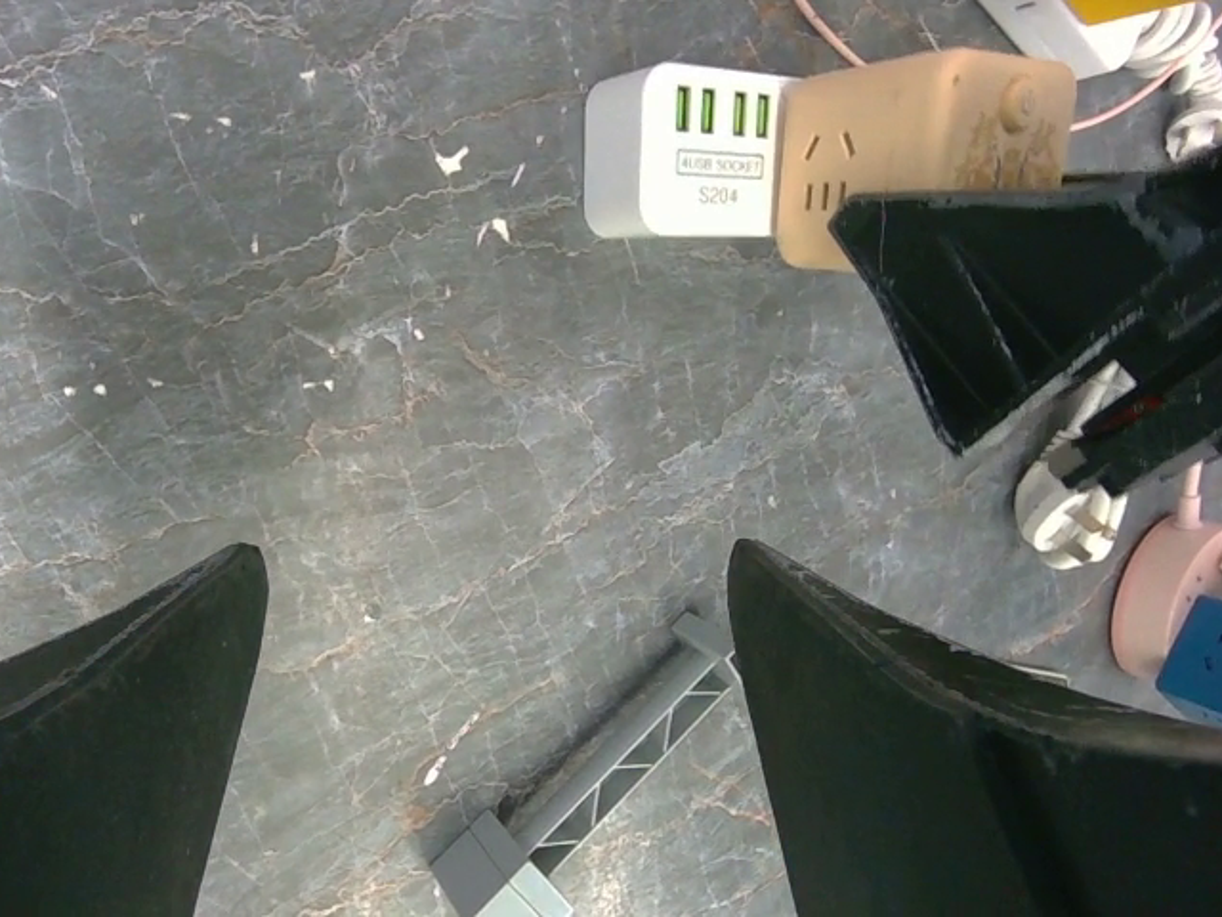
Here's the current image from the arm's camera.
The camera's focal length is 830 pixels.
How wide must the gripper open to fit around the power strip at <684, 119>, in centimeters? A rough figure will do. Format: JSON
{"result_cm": 6}
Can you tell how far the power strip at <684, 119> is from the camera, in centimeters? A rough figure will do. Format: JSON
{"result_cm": 24}
